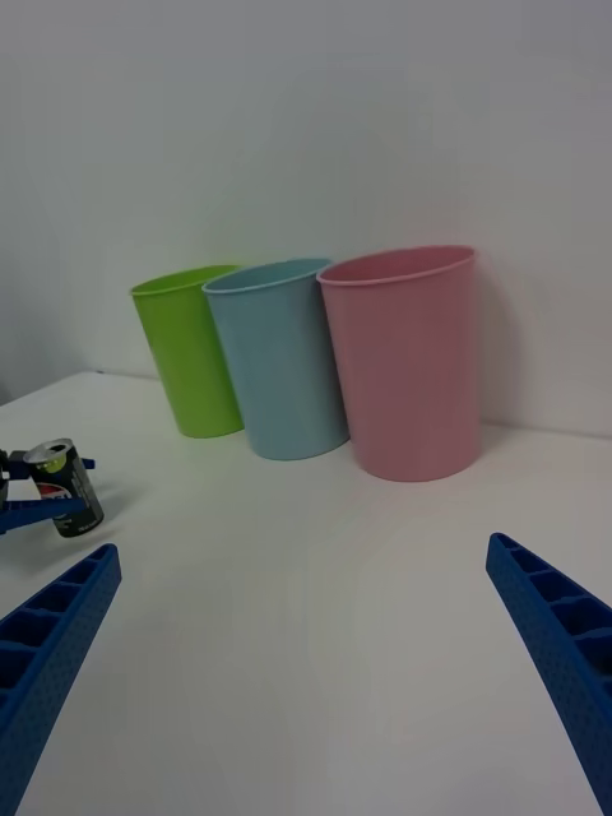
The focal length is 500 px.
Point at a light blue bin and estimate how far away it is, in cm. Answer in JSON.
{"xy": [274, 335], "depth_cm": 53.3}
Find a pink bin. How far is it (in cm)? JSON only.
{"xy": [404, 344], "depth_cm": 44.6}
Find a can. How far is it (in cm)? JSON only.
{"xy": [58, 468], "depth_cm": 53.0}
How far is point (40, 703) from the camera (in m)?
0.103
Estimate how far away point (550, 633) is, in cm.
10.8
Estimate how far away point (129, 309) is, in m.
0.921
